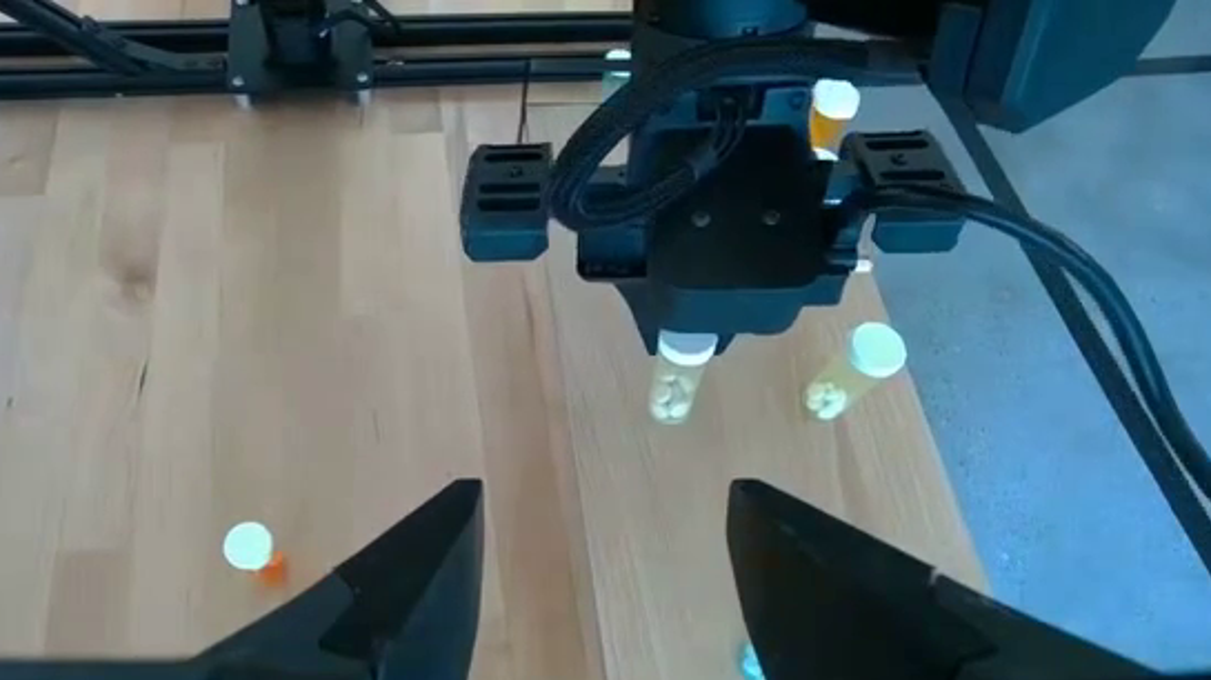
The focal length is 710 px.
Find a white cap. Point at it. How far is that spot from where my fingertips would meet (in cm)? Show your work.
Where the fingertips would meet: pixel (596, 514), depth ≈ 10.9 cm
White cap: pixel (878, 345), depth ≈ 33.5 cm
Forward = object depth - fingertip depth = 33.5 - 10.9 = 22.6 cm
Right of the fingertips ≈ 15.6 cm
Down from the fingertips ≈ -4.1 cm
Distance = √(forward² + right² + down²) = √(22.6² + 15.6² + (-4.1)²) = 27.8 cm
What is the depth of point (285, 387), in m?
0.52
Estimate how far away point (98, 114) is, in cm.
62.1
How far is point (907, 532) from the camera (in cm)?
35.4
